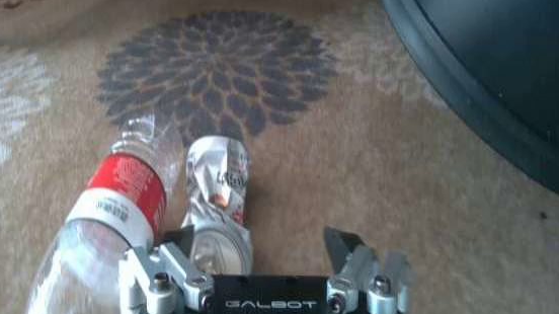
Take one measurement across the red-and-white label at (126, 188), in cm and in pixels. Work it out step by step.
Real span ≈ 5.0 cm
Edge pixels: (112, 227), (138, 159)
Span in pixels = √((138 − 112)² + (227 − 159)²) = 73 px
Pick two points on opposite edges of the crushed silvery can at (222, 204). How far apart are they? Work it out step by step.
Real span ≈ 4.7 cm
Edge pixels: (188, 206), (244, 204)
Span in pixels = √((244 − 188)² + (206 − 204)²) = 56 px
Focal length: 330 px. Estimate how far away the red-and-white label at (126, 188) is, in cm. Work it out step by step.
Depth = focal length × real span / span in pixels = 330 × 5.0 / 73 = 22.6 cm
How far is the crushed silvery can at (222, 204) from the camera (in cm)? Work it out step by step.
Depth = focal length × real span / span in pixels = 330 × 4.7 / 56 = 27.7 cm
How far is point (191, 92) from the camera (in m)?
0.460
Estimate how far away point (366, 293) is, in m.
0.135
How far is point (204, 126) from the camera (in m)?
0.405
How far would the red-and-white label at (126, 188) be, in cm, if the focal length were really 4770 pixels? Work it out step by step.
Depth = focal length × real span / span in pixels = 4770 × 5.0 / 73 = 326.7 cm
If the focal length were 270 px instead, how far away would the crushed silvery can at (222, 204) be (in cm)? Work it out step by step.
Depth = focal length × real span / span in pixels = 270 × 4.7 / 56 = 22.7 cm
